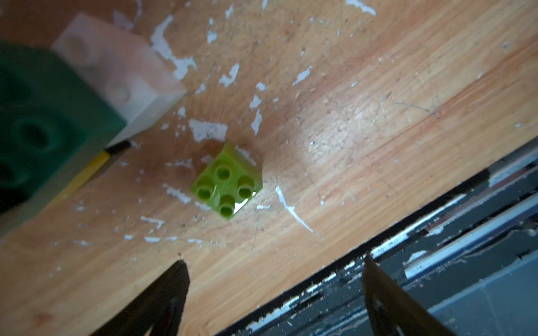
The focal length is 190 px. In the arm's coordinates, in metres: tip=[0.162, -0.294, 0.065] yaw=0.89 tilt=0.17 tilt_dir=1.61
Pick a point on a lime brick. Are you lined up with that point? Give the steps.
Lime brick: pixel (227, 182)
Where the gripper would land: (264, 210)
Offset right in the picture ≈ -0.021 m
Offset up in the picture ≈ 0.034 m
Picture right, in the arm's axes = (cos(yaw), sin(yaw)) = (cos(0.89), sin(0.89)) = (0.629, 0.777)
Picture up, in the arm's axes = (-sin(yaw), cos(yaw)) = (-0.777, 0.629)
Move = offset right * picture right + offset up * picture up = -0.021 * (0.629, 0.777) + 0.034 * (-0.777, 0.629) = (-0.040, 0.005) m
Goal = tip + move = (0.162, -0.294) + (-0.040, 0.005) = (0.122, -0.289) m
Length of the move = sqrt((-0.040)^2 + 0.005^2) = 0.040 m
Lined up (within 0.02 m)? 0.040 >= 0.02, so no
